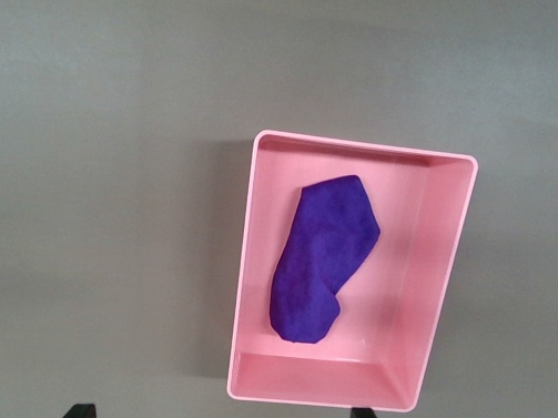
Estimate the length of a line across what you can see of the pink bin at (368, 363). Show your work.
True span ≈ 25.8 cm
Opposite edges: (241, 263), (444, 287)
Span in the image = √((444 − 241)² + (287 − 263)²) = 204 px
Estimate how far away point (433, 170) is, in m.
0.545
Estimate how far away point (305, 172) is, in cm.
54.9
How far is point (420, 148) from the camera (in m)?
0.546
